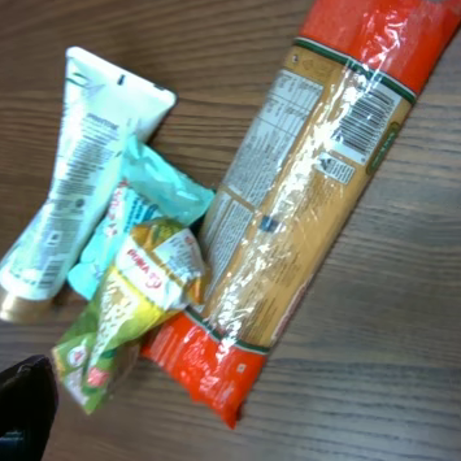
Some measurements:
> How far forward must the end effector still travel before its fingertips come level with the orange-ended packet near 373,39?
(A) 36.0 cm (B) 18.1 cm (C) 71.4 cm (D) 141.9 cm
B
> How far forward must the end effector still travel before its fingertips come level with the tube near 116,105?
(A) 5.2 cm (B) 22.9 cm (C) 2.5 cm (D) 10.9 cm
B
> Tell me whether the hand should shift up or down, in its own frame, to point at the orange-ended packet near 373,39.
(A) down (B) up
B
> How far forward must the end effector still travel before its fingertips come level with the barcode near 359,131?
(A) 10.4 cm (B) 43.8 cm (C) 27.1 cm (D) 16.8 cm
D
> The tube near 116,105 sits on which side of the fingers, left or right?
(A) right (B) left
B
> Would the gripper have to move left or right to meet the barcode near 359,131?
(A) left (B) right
B
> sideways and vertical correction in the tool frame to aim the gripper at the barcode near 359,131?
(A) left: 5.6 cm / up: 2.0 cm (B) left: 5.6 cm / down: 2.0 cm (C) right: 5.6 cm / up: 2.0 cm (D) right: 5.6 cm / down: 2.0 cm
C
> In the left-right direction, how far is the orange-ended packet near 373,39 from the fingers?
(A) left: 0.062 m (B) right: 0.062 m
B
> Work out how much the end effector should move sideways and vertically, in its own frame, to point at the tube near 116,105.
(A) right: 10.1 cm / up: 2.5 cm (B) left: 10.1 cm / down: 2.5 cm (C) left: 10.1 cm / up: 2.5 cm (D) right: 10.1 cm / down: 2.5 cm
C
